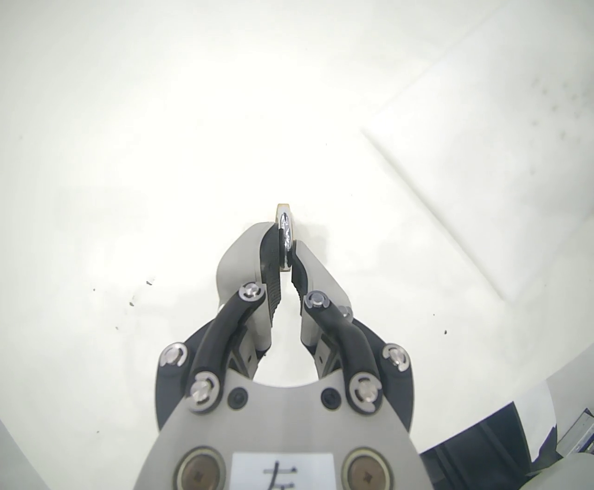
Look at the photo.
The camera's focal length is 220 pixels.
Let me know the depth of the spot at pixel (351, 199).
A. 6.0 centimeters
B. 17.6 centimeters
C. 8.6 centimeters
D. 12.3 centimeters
B
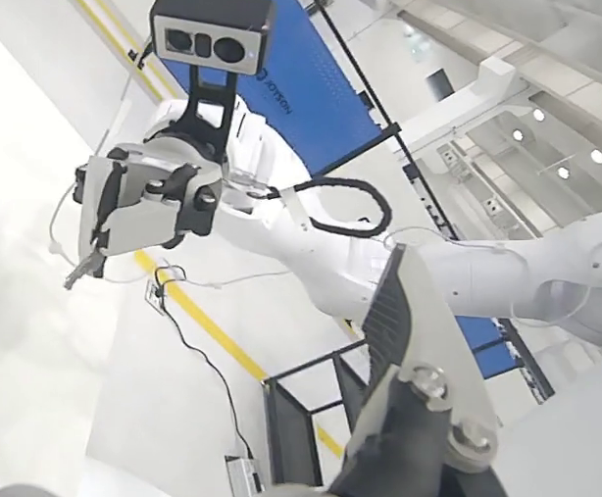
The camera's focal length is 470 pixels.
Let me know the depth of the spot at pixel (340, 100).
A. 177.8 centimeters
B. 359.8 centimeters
B
